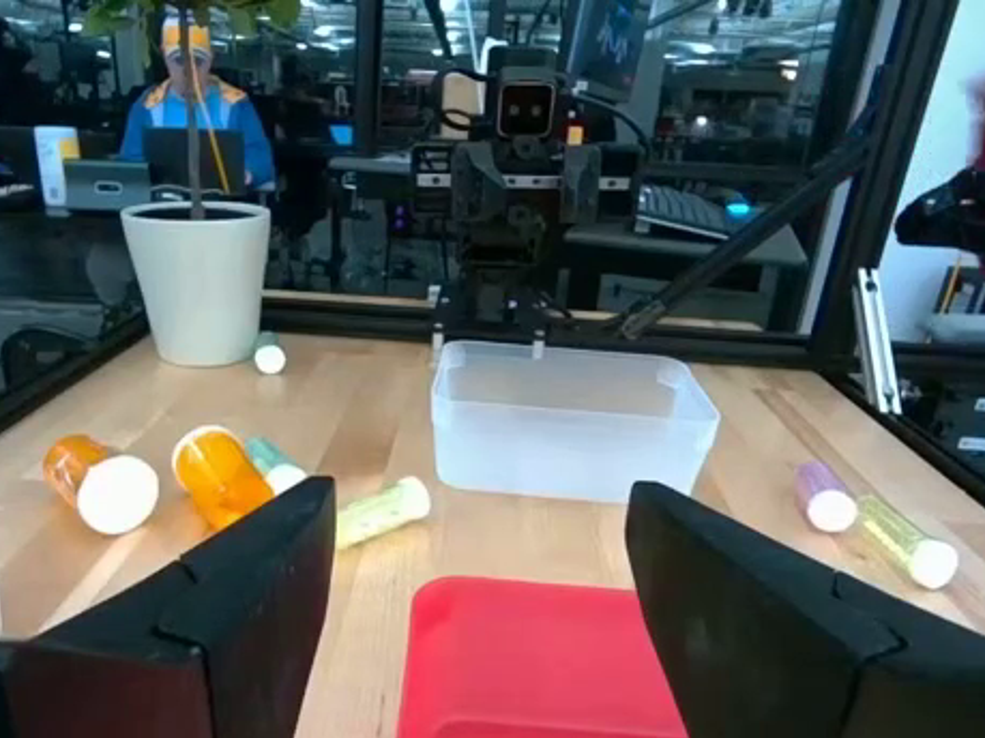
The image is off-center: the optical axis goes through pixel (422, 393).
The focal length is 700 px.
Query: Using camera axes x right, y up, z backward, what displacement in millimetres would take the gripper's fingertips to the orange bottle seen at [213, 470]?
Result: (-136, -27, -308)
